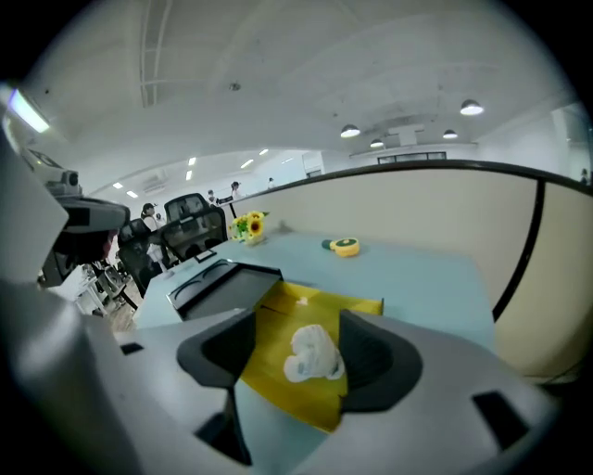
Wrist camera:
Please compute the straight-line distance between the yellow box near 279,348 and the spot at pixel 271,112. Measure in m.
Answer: They're about 4.260 m apart.
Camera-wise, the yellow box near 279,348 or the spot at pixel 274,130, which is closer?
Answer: The yellow box near 279,348, it seems.
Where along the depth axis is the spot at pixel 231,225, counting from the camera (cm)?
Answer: Roughly 75.4 cm.
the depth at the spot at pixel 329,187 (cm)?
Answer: Looks like 54.2 cm.
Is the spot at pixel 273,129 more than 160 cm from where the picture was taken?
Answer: yes
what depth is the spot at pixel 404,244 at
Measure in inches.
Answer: 16.2 in from the camera.
